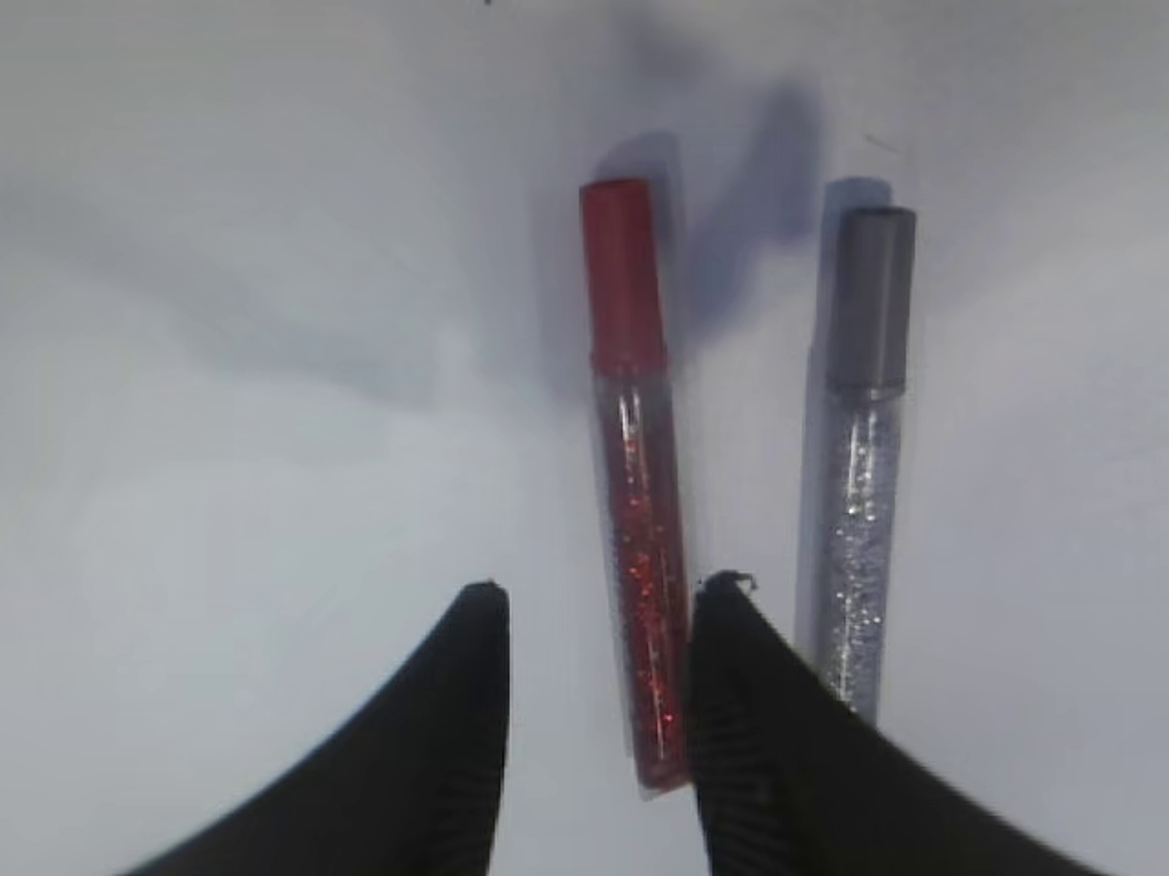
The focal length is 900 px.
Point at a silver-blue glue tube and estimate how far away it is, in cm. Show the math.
Pixel: (874, 254)
Opposite edges: (829, 461), (898, 466)
Apparent size = √((898 − 829)² + (466 − 461)²) = 69 px
True size ≈ 1.2 cm
Depth = focal length × true size / apparent size = 900 × 1.2 / 69 = 15.7 cm
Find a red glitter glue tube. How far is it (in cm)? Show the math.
Pixel: (631, 373)
Opposite edges: (608, 488), (677, 482)
Apparent size = √((677 − 608)² + (488 − 482)²) = 69 px
True size ≈ 1.3 cm
Depth = focal length × true size / apparent size = 900 × 1.3 / 69 = 17.0 cm
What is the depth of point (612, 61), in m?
0.151
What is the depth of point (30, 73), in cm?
14.9
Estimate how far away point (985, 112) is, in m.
0.155
